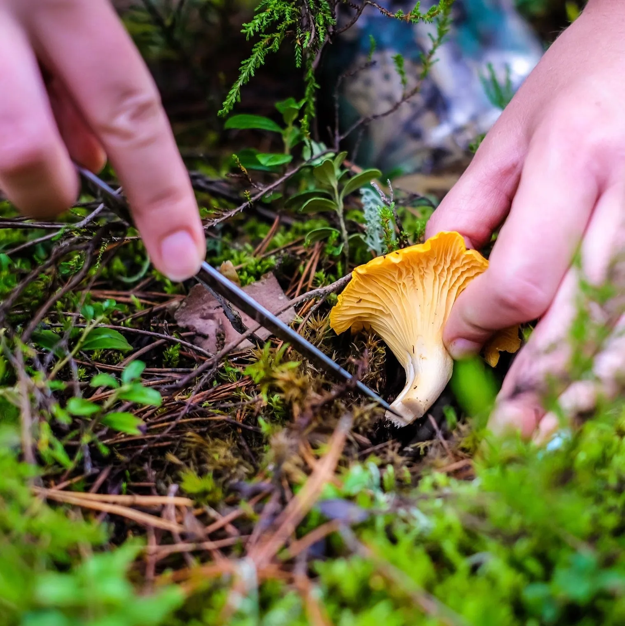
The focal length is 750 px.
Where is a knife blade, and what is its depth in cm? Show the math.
Location: (251, 305)
Edges: (76, 168), (399, 416)
Size in the image = √((399 - 76)² + (416 - 168)²) = 407 px
Real size ≈ 10.1 cm
Depth = focal length × real size / size in the image = 750 × 10.1 / 407 = 18.6 cm
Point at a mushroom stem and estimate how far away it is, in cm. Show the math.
Location: (421, 382)
Edges: (398, 426), (441, 343)
Size in the image = √((441 - 398)² + (426 - 343)²) = 93 px
Real size ≈ 2.5 cm
Depth = focal length × real size / size in the image = 750 × 2.5 / 93 = 20.2 cm
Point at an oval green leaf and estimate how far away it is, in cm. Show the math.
Location: (252, 122)
Edges: (226, 120), (281, 129)
Size in the image = √((281 - 226)² + (129 - 120)²) = 56 px
Real size ≈ 1.9 cm
Depth = focal length × real size / size in the image = 750 × 1.9 / 56 = 25.4 cm
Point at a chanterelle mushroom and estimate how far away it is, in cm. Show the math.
Location: (414, 313)
Edges: (406, 423), (418, 245)
Size in the image = √((418 - 406)² + (423 - 245)²) = 178 px
Real size ≈ 4.8 cm
Depth = focal length × real size / size in the image = 750 × 4.8 / 178 = 20.2 cm
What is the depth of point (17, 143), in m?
0.154
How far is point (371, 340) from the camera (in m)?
0.216
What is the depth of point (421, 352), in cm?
20.2
